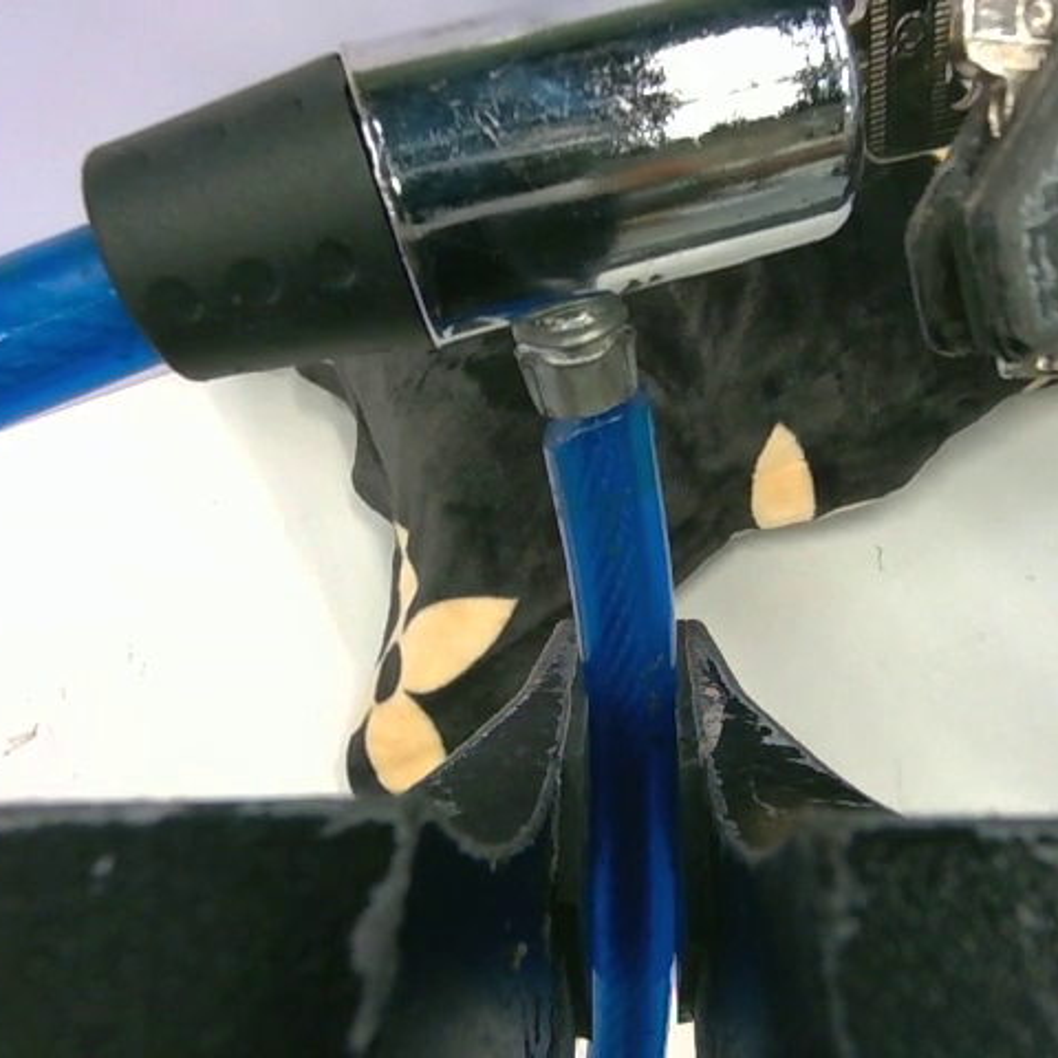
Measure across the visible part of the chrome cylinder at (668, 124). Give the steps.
Actual span ≈ 3.9 cm
Edges: (384, 199), (855, 75)
Apparent span = √((855 − 384)² + (199 − 75)²) = 487 px
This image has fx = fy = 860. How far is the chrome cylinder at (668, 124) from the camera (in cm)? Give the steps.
Distance = focal length × actual span / apparent span = 860 × 3.9 / 487 = 6.9 cm
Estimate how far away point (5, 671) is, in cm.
48.6
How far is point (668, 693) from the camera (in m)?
0.11
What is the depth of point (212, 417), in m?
0.60
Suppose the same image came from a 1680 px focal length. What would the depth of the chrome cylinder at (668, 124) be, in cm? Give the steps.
Distance = focal length × actual span / apparent span = 1680 × 3.9 / 487 = 13.5 cm
